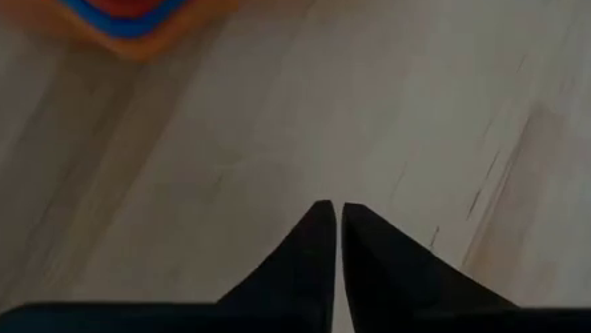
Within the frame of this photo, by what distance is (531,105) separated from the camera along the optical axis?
6.12 inches

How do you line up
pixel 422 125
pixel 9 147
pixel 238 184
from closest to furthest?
pixel 9 147
pixel 238 184
pixel 422 125

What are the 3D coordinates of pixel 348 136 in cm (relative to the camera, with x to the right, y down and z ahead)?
(1.5, -0.9, 12.7)

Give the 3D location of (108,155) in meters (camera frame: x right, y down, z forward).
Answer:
(-0.044, -0.003, 0.102)

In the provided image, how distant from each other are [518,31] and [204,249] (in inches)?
5.12

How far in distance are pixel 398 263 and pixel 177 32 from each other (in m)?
0.07

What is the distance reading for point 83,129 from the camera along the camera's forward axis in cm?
9.9

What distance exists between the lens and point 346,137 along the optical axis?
0.13 meters

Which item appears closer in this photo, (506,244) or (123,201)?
(123,201)

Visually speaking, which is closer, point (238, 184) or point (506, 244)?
point (238, 184)

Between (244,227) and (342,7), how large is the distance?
0.07 metres

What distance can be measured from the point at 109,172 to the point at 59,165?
1.1cm

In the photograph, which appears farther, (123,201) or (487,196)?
(487,196)

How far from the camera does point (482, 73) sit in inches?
5.70

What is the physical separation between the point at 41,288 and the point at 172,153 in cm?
4.2

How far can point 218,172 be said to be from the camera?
0.11 meters

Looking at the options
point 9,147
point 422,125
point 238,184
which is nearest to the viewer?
point 9,147

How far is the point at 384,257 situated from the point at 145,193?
61 millimetres

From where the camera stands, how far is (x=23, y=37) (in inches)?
3.67

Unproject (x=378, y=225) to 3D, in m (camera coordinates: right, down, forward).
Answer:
(0.017, 0.012, 0.090)

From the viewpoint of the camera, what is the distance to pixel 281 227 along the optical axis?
0.397ft

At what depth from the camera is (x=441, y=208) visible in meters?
0.14

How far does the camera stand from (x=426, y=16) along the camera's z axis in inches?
5.27
